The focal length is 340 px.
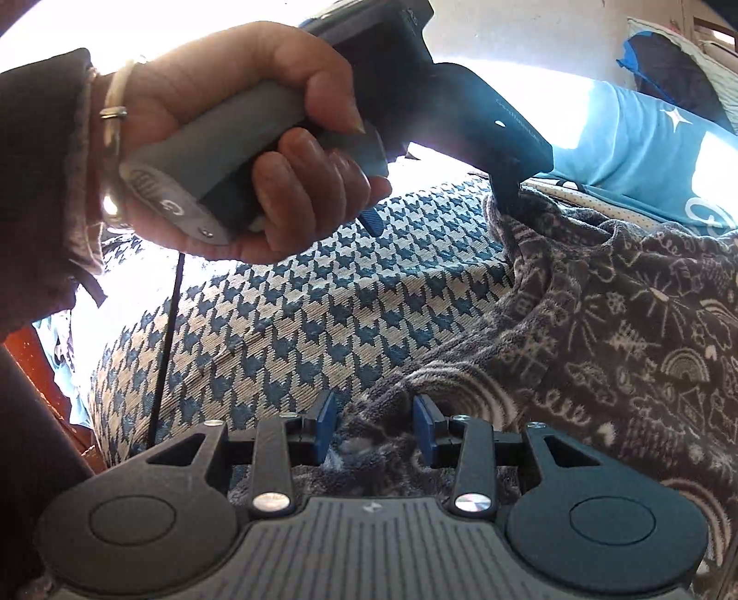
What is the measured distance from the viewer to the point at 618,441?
12.8 cm

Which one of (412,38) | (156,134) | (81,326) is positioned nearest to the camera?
(156,134)

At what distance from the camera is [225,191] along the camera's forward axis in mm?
98

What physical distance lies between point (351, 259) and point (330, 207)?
0.141 metres

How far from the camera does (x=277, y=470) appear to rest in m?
0.067

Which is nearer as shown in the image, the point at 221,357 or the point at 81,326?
the point at 221,357

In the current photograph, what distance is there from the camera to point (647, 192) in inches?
11.83

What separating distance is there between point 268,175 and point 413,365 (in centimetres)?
12.2

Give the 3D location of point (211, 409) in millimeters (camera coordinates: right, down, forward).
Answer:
(-85, 47, 164)

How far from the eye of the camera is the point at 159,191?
88 millimetres

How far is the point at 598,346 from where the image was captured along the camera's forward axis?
15.7cm

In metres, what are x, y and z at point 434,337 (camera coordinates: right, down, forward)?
(0.038, 0.010, 0.204)

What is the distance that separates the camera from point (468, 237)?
0.961ft

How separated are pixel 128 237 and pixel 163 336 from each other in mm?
201

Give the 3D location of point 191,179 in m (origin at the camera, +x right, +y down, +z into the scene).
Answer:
(-0.054, -0.042, 0.087)

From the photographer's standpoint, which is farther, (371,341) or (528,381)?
(371,341)

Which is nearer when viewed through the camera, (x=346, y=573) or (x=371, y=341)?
(x=346, y=573)

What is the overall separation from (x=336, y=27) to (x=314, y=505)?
0.507ft

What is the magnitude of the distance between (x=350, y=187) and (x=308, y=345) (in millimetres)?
99

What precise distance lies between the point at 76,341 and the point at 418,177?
0.412 m

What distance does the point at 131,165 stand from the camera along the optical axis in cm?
7.7

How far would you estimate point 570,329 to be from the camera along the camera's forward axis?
15.8 centimetres

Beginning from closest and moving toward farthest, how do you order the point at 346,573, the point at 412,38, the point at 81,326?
the point at 346,573 < the point at 412,38 < the point at 81,326
